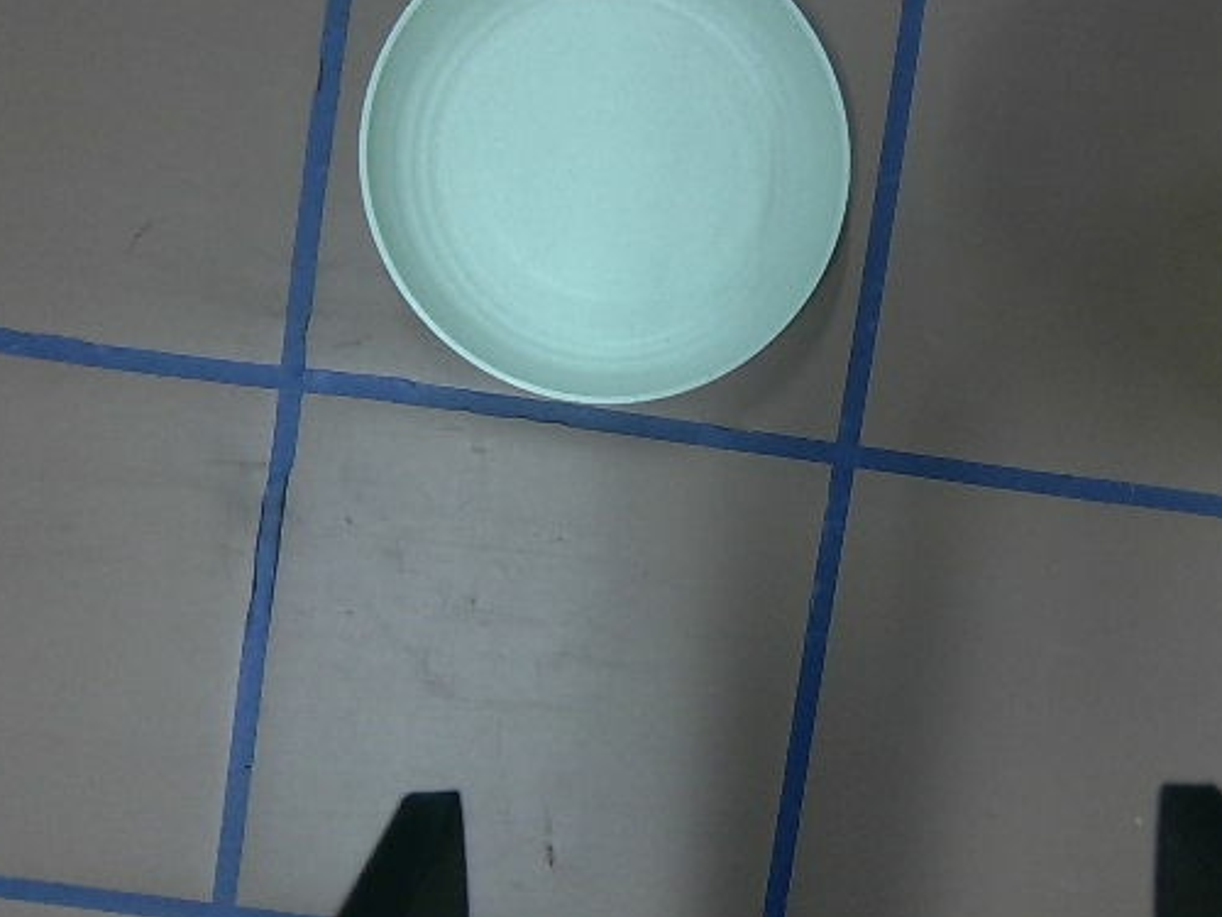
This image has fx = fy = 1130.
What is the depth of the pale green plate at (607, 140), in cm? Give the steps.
True size: about 19.9 cm
Edges: (362, 156), (849, 156)
Apparent size = 849 - 362 = 487 px
Depth = focal length * true size / apparent size = 1130 * 19.9 / 487 = 46.2 cm
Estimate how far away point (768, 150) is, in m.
0.486
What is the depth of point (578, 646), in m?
0.499
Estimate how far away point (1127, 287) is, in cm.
50.1
